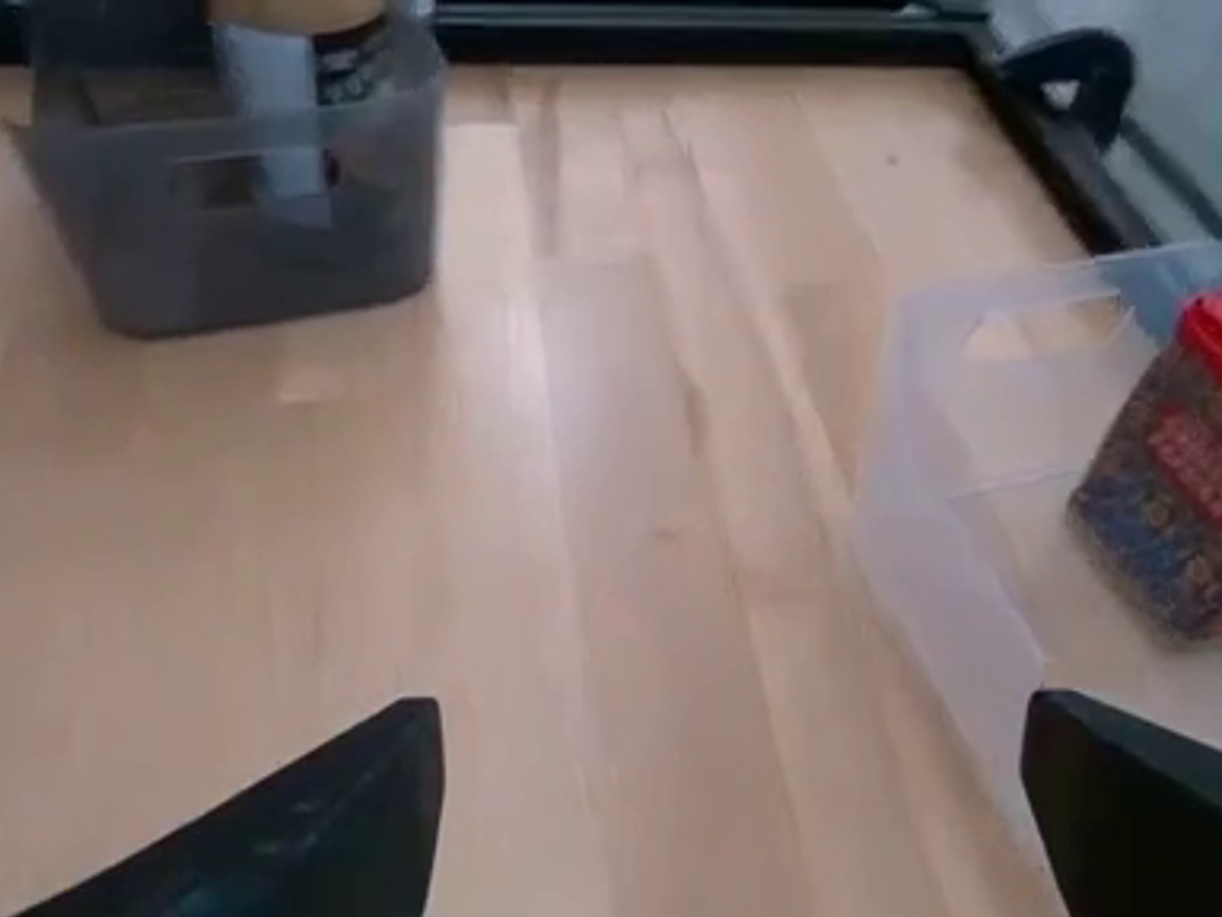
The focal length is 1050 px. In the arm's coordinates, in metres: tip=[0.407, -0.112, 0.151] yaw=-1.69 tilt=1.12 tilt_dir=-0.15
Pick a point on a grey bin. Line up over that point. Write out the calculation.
Grey bin: at (208, 253)
Going straight down, the gripper lands: below the image
Offset right in the image: about -0.150 m
Offset up in the image: about 0.255 m
Image right, in the arm's axes = (cos(yaw), sin(yaw)) = (cos(-1.69), sin(-1.69)) = (-0.119, -0.993)
Image up, in the arm's axes = (-sin(yaw), cos(yaw)) = (0.993, -0.119)
Move = offset right * image right + offset up * image up = -0.150 * (-0.119, -0.993) + 0.255 * (0.993, -0.119) = (0.271, 0.119) m
Target = tip + move = (0.407, -0.112) + (0.271, 0.119) = (0.678, 0.007) m
Length of the move = sqrt(0.271^2 + 0.119^2) = 0.296 m
Lined up already (within 0.02 m)? 0.296 >= 0.02, so no
